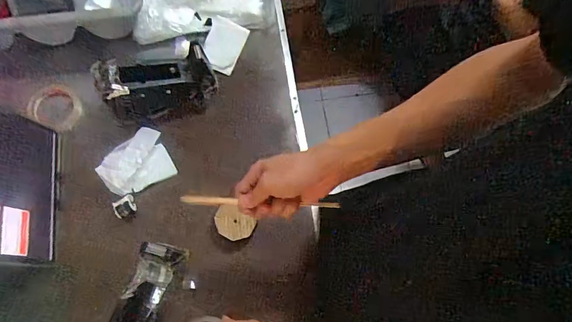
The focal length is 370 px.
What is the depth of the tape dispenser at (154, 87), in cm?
65.8
